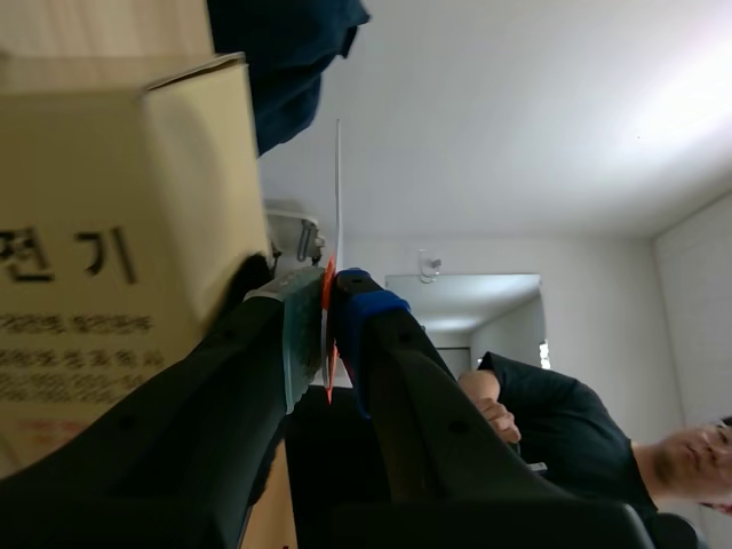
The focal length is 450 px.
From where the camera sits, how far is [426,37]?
3.903ft

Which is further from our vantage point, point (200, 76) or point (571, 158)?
point (571, 158)

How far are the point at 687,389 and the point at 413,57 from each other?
2100mm

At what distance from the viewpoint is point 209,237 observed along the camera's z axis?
16.6cm

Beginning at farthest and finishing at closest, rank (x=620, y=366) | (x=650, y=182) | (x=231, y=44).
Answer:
(x=620, y=366)
(x=650, y=182)
(x=231, y=44)

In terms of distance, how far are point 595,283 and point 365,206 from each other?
1.347 meters

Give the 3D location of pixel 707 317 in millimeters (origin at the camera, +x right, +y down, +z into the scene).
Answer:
(1570, 214, 2073)

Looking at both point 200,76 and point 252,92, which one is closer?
point 200,76

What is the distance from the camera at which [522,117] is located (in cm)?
150.1

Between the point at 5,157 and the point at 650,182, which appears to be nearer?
the point at 5,157

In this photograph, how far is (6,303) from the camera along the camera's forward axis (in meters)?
0.148

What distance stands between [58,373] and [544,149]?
1770 millimetres

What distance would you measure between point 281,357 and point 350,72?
54.01 inches

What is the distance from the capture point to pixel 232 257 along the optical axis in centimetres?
18.7

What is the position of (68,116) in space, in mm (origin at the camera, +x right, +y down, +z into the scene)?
(-81, -41, 117)

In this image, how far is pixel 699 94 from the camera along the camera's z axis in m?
1.352

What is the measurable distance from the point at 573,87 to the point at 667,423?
1825mm

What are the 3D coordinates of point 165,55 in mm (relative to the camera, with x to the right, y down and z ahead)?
(-158, -165, 337)

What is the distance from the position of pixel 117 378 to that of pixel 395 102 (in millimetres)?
1432

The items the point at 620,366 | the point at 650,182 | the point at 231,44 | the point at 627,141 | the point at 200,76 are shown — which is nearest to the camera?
the point at 200,76

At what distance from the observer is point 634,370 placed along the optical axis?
2.318 meters

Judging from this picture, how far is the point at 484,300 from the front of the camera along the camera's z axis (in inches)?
113.27

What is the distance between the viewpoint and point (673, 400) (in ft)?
7.431
